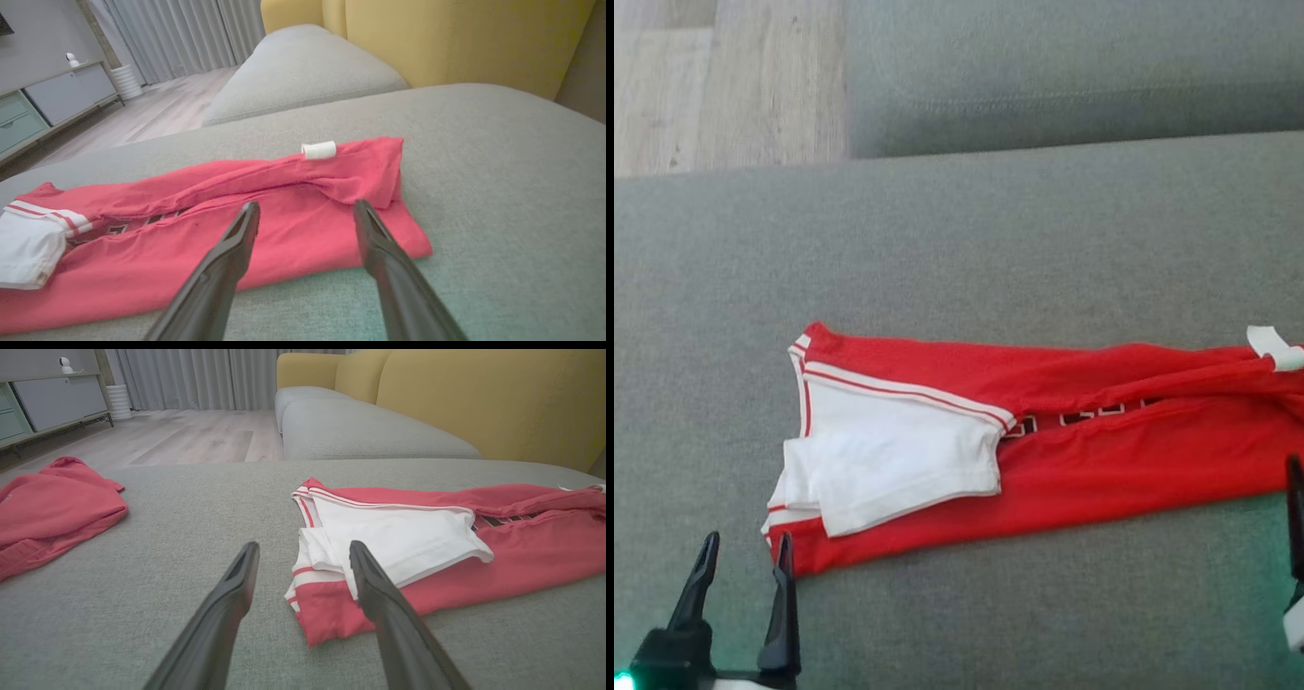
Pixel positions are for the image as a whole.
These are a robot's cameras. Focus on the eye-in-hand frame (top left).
Depth to the white tag located at column 319, row 150, please. Tell me briefly.
I'd estimate 18.2 cm.
From where this photo was taken, how far away is the red hem located at column 331, row 236? Tell me briefly.
I'd estimate 16.3 cm.
Kindly provide the distance between the red hem located at column 331, row 236 and the white tag located at column 319, row 150. Tell me briefly.
6.6 cm or so.
Determine the distance from pixel column 558, row 121 to pixel column 127, row 36. Tell me briefly.
Just about 430.9 cm.
Can you measure pixel column 57, row 175 to pixel column 53, row 42? Tell me briefly.
Around 299.1 cm, point to point.
Pixel column 74, row 327 and pixel column 417, row 63: which of them is farther from the lens? Tell me briefly.
Pixel column 417, row 63 is deeper.
In the actual world, pixel column 74, row 327 is how far from pixel column 173, row 284? Tell me briefly.
Just about 8.2 cm.
Tell me the distance between the camera and pixel column 173, row 284. Tell me briefly.
15.2 cm from the camera.
